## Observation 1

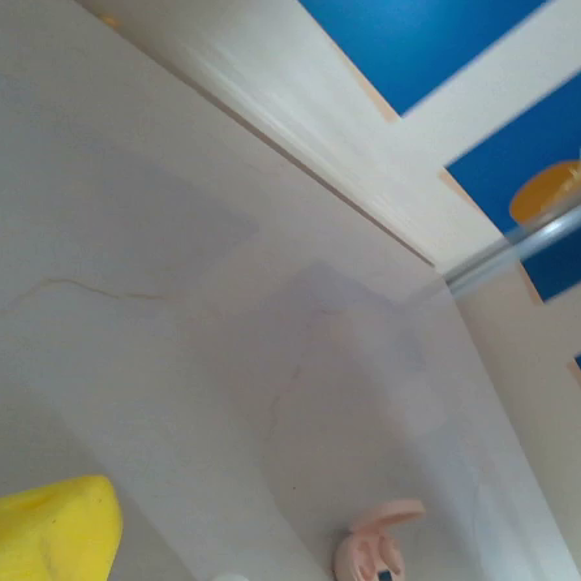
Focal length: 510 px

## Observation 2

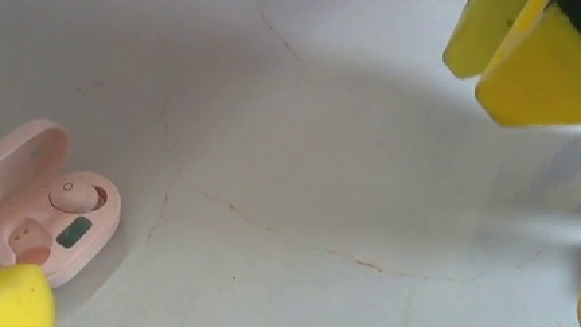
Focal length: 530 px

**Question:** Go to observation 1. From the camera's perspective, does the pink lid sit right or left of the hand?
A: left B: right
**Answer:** B

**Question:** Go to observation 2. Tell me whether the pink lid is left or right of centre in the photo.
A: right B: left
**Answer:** B

